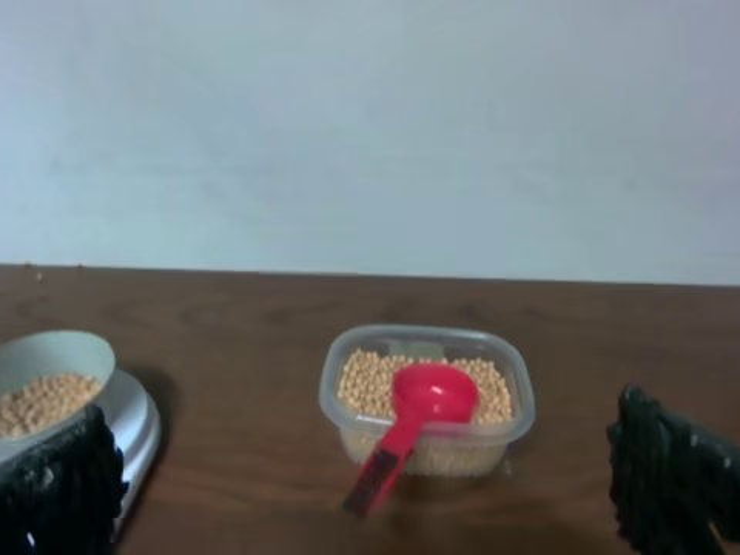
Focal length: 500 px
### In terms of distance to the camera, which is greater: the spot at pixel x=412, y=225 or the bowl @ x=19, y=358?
I'd go with the spot at pixel x=412, y=225.

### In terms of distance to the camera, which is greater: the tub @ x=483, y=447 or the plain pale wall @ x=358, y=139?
I'd go with the plain pale wall.

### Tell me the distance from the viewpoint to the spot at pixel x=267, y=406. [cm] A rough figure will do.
Its depth is about 46 centimeters.

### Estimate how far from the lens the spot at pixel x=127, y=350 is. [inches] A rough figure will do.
Approximately 21 inches.

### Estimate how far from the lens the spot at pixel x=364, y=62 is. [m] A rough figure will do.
0.54 meters from the camera.

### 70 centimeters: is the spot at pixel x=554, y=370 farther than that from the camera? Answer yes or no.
no

